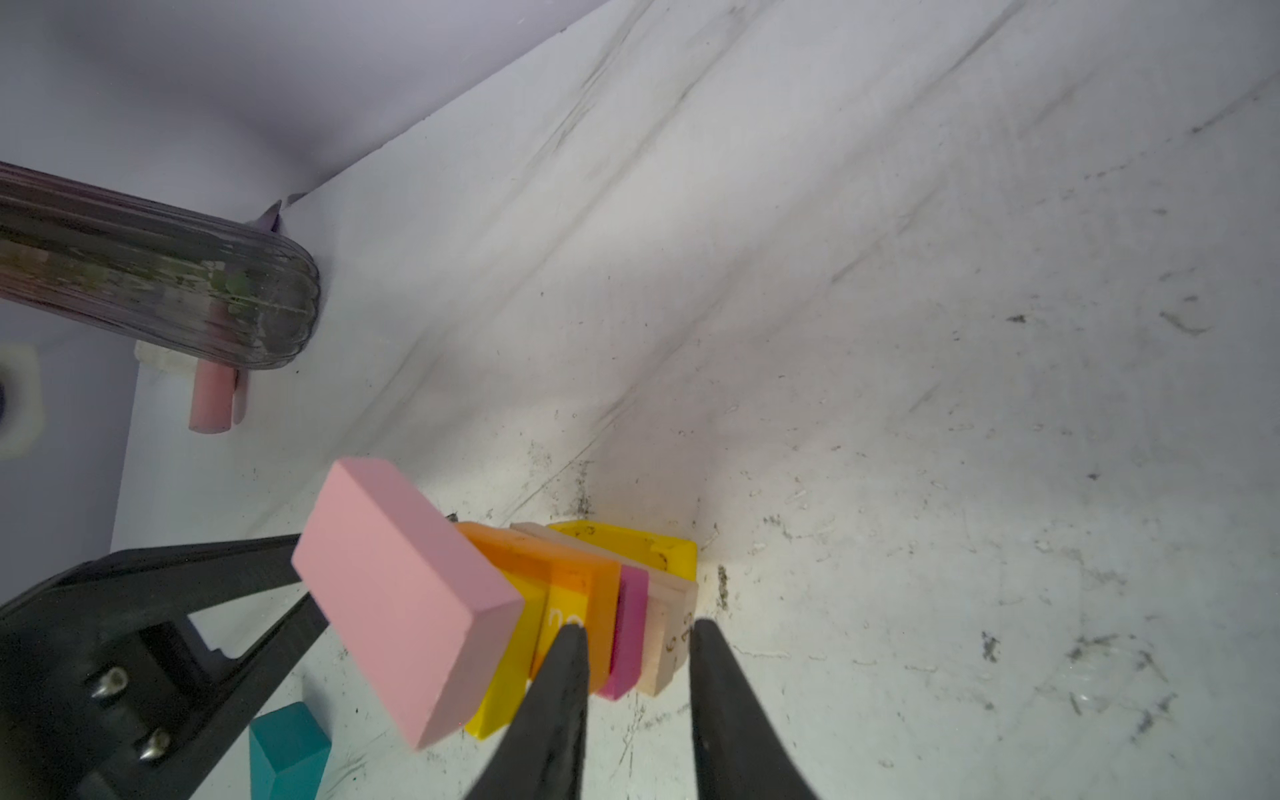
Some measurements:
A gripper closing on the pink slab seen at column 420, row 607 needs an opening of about 1.4in.
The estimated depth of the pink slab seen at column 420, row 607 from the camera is 3.5in.
